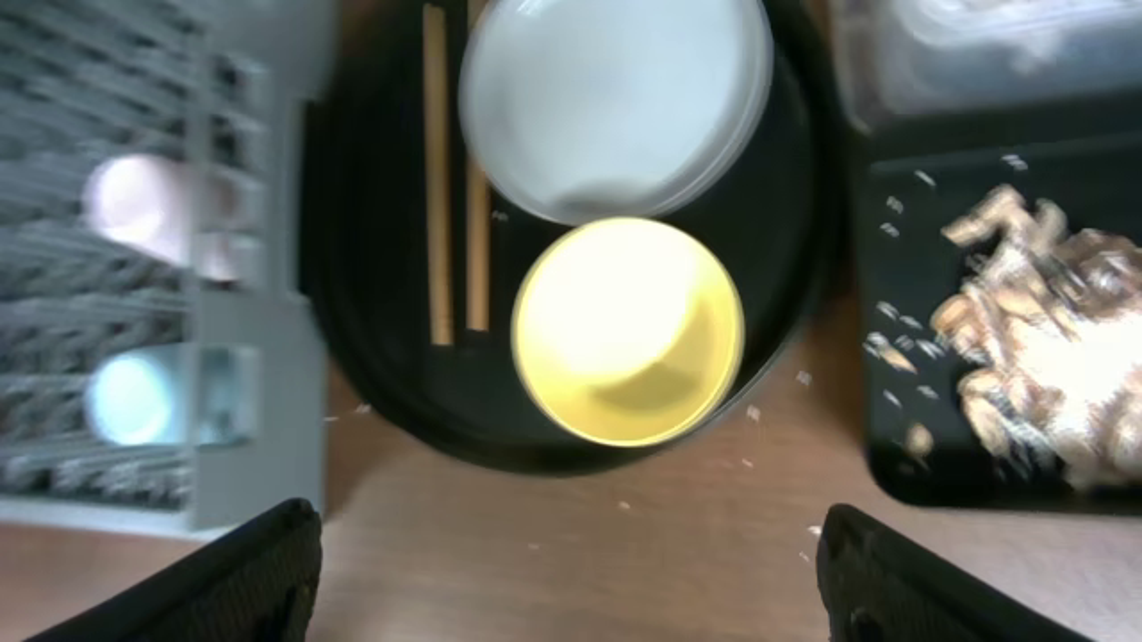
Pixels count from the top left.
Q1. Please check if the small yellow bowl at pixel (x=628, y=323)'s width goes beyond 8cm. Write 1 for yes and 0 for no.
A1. 1

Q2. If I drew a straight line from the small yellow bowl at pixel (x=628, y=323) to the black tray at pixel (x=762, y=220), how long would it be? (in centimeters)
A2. 9.7cm

